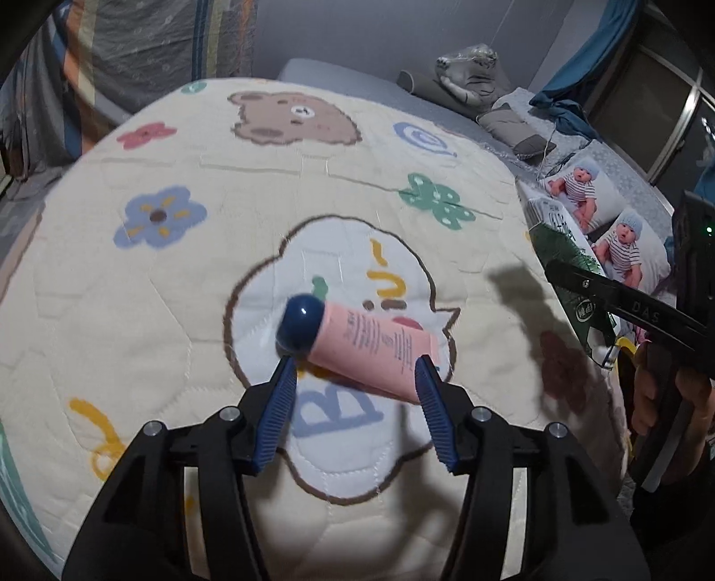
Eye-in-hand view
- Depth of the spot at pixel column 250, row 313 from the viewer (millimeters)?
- Roughly 146 millimeters from the viewpoint.
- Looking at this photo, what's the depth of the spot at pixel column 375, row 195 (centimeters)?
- Its depth is about 26 centimeters.
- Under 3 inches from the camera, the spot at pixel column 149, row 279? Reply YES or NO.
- NO.
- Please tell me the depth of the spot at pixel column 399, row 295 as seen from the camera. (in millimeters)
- Roughly 191 millimeters.
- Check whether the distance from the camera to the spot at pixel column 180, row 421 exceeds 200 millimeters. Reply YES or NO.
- NO.
